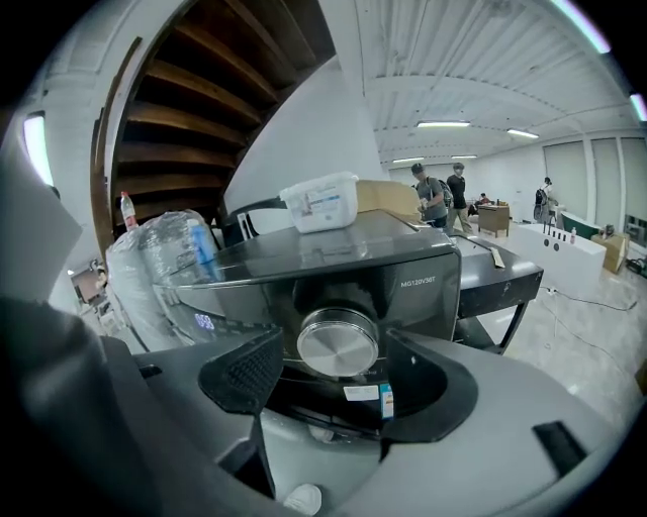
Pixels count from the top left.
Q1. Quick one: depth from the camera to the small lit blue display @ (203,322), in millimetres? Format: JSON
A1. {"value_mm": 156}

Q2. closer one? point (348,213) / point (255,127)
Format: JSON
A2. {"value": "point (348,213)"}

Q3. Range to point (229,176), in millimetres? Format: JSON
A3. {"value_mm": 1462}

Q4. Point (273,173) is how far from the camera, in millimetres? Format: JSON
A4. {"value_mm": 1435}

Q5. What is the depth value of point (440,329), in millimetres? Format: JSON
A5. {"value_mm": 106}

